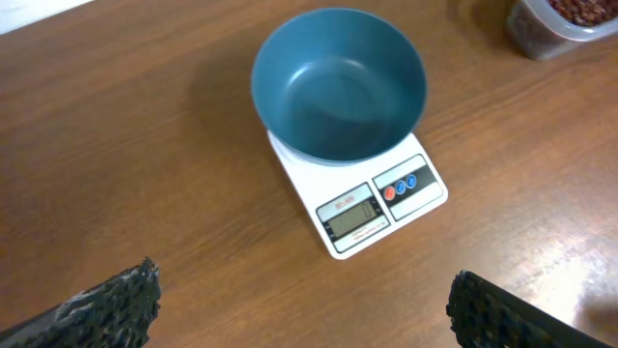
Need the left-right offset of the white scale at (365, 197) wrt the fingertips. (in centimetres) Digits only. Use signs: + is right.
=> 6.2
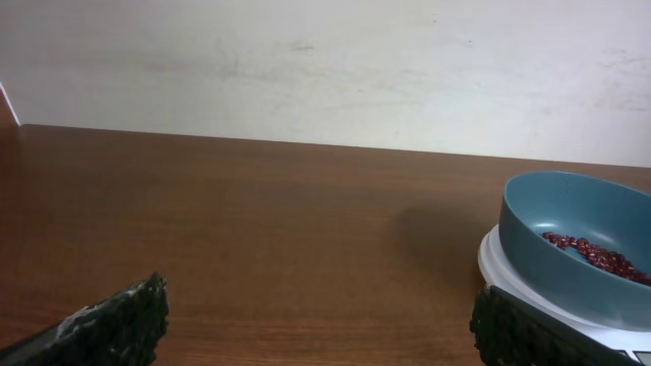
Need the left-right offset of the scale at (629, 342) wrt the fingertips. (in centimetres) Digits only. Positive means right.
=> 24.7
